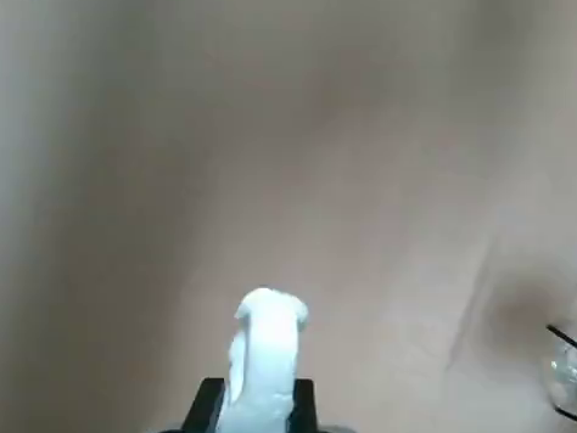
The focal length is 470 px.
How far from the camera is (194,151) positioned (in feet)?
1.211

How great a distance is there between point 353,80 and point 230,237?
16.2 centimetres

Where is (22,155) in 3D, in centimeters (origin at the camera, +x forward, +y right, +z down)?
(33.8, -19.0, -4.4)

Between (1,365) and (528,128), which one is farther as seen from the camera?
(528,128)

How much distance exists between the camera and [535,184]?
45.6 centimetres

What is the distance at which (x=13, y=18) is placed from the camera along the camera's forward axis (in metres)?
0.324

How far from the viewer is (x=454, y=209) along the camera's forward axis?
43.8 cm

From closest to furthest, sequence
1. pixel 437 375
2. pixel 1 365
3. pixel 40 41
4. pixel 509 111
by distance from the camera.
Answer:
pixel 40 41 < pixel 1 365 < pixel 509 111 < pixel 437 375

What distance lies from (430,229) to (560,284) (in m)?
0.171

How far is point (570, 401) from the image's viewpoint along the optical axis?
499 mm

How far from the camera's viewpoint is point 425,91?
41.0 cm

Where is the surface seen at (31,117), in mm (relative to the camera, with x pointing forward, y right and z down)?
(336, -182, -70)

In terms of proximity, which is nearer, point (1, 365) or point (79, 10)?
point (79, 10)

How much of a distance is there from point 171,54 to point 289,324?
27.3cm

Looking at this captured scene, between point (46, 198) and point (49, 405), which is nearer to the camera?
point (46, 198)

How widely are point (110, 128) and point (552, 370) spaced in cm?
50.4

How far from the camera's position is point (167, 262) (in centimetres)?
37.9

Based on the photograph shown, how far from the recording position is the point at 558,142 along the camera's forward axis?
454mm

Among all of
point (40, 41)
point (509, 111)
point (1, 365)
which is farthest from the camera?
point (509, 111)

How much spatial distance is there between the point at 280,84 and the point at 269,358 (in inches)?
11.07

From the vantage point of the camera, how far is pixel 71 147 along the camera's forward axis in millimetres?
346

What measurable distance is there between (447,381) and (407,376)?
0.048m

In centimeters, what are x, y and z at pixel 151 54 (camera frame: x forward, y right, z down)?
(34.9, -9.9, -11.7)
